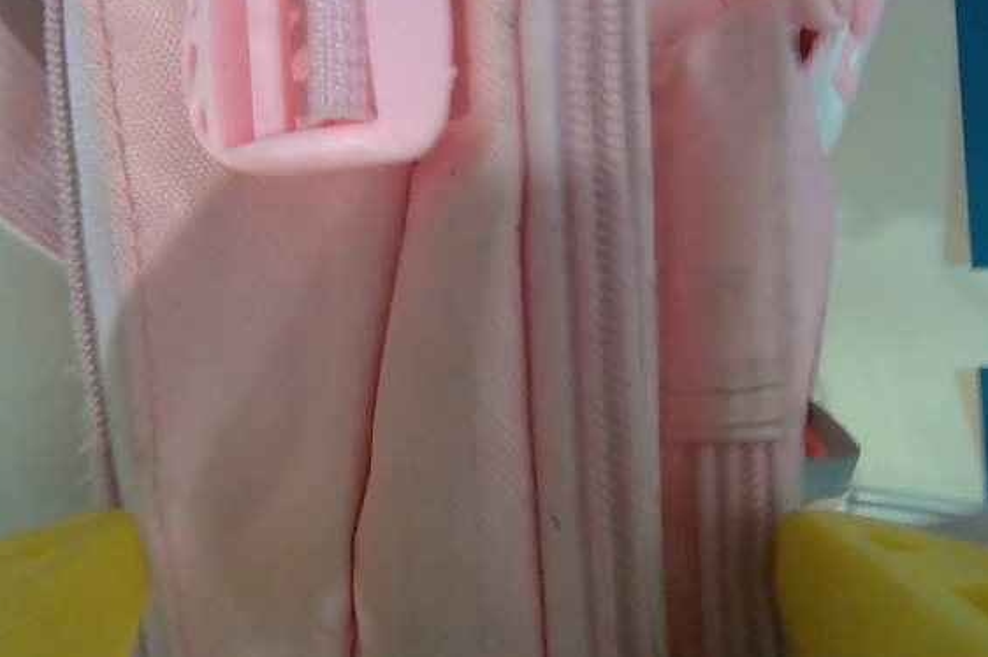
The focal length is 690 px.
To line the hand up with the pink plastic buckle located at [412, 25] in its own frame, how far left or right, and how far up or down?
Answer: Move the gripper 0.2in left and 2.6in up.
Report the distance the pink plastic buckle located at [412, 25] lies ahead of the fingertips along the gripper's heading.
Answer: 0.4in more.
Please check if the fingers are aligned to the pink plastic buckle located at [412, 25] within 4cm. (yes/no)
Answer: no
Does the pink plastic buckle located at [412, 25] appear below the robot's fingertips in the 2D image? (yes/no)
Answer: No.
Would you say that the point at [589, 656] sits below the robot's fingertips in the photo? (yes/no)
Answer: Yes.
